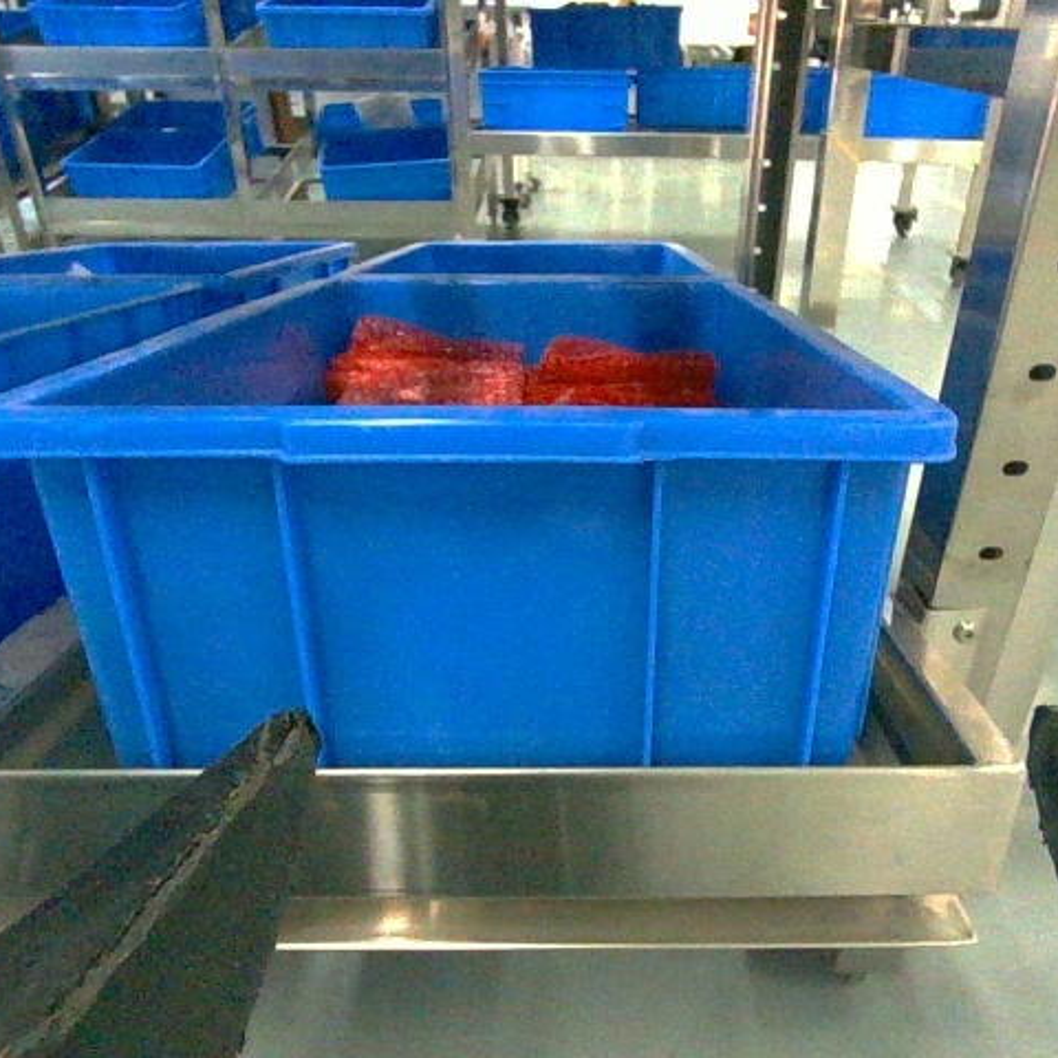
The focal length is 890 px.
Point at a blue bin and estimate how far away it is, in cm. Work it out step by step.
Pixel: (477, 585)
Opposite edges: (49, 521), (895, 521)
Size in pixels = 895 - 49 = 846 px
Physical size ≈ 30.9 cm
Depth = focal length × physical size / size in pixels = 890 × 30.9 / 846 = 32.5 cm
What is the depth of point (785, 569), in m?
0.331
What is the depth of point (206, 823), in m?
0.078
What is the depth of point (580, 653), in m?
0.345
